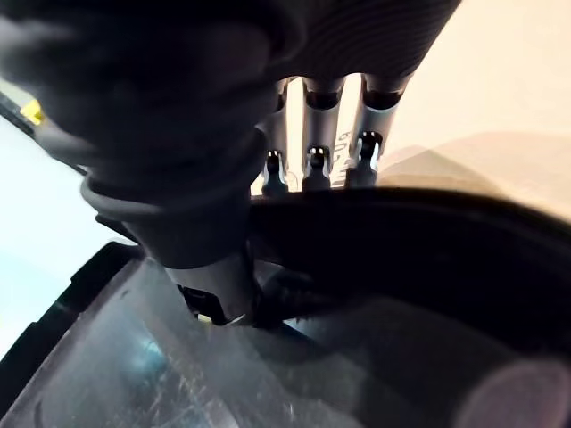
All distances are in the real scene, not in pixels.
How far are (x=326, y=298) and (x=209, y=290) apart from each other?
41 millimetres

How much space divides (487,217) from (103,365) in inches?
6.73

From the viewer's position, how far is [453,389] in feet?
0.23

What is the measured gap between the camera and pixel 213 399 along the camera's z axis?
0.09 meters

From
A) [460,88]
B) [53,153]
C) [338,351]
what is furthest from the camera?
[460,88]

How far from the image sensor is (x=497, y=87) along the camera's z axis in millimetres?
111

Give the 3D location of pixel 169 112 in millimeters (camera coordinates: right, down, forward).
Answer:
(-16, -16, 39)

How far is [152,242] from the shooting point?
0.06 m

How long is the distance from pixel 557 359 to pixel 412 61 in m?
0.08

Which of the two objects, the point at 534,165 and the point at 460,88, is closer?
the point at 534,165

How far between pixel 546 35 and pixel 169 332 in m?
0.21

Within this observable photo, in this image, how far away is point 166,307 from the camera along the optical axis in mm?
139

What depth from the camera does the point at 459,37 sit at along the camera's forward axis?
0.435 ft

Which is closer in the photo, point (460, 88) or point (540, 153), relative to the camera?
point (540, 153)

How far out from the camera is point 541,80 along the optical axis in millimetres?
105

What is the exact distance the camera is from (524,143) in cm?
8.4

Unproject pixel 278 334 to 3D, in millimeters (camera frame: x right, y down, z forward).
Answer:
(0, 40, 97)

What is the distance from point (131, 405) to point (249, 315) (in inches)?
2.16

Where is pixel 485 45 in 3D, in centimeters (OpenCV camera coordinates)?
(9.5, -8.3, 12.4)

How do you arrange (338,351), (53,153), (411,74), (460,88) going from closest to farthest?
1. (53,153)
2. (411,74)
3. (338,351)
4. (460,88)

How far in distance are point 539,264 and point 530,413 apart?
1.50 inches

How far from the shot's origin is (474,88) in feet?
0.37

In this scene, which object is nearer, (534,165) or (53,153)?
(53,153)
